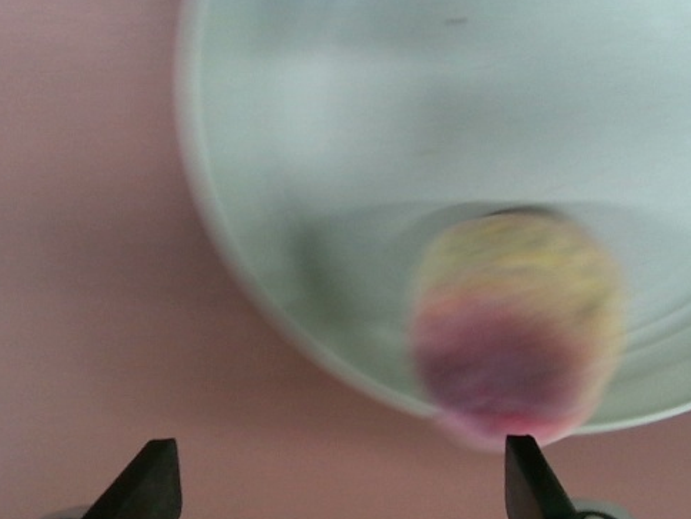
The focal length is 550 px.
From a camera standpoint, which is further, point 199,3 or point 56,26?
point 56,26

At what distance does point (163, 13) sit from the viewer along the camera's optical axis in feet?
0.671

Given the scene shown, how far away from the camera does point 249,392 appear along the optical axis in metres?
0.284

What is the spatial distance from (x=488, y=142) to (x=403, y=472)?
17.5cm

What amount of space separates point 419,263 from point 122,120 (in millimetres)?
136

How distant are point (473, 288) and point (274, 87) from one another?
10.0 cm

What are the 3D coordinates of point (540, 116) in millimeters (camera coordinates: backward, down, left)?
(-178, -47, -65)

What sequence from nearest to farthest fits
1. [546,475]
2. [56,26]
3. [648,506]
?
1. [546,475]
2. [56,26]
3. [648,506]

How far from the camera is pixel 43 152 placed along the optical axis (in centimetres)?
25.2

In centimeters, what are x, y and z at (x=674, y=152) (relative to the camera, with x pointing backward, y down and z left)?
(-16.9, -3.4, -10.5)

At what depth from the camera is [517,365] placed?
19.4 centimetres

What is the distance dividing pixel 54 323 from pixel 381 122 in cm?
21.6

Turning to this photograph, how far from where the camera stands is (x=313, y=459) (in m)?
0.294

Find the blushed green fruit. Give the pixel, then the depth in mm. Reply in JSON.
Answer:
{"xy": [518, 326], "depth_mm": 189}

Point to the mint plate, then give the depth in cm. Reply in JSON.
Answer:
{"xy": [347, 115], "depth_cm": 19.7}

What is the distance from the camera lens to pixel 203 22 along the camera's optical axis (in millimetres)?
188

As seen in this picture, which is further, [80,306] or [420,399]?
[80,306]

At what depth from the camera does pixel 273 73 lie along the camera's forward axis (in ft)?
0.643

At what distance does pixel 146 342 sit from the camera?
28.9cm
